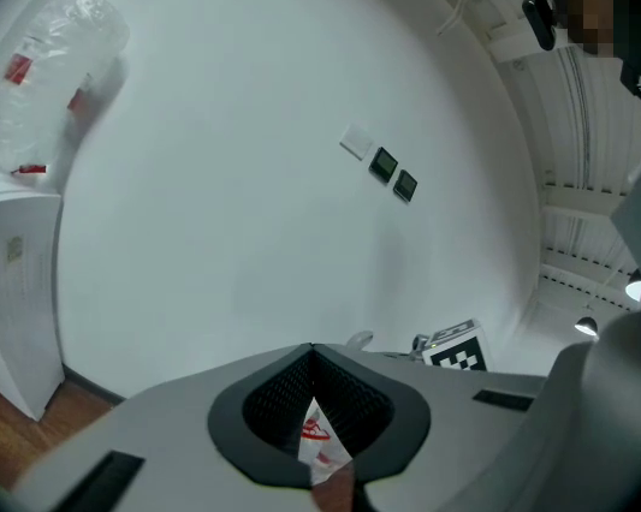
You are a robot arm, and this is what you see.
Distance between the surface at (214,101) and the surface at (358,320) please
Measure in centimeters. Straight line: 83.2 centimeters.
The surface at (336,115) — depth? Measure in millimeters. 448 millimeters or so.
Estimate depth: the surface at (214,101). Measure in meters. The depth is 0.330 meters.
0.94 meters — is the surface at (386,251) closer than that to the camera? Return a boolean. True
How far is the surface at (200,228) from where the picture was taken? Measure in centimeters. Looks like 40.4 centimeters.
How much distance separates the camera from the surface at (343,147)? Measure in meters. The surface at (343,147) sits about 0.481 meters away.
